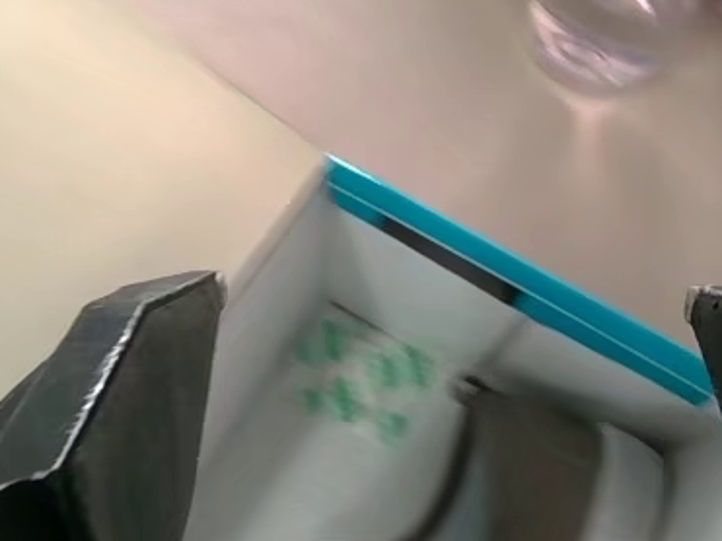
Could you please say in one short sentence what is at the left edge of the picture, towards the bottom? It is a dark gripper finger with worn edges.
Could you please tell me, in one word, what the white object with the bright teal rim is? Box
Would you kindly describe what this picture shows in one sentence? A gripper's dark fingers are seen over an open white container with a teal edge, which holds a blurry dark item and has green markings inside, with a clear, shiny object on the surface beyond it.
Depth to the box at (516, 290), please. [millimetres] 201
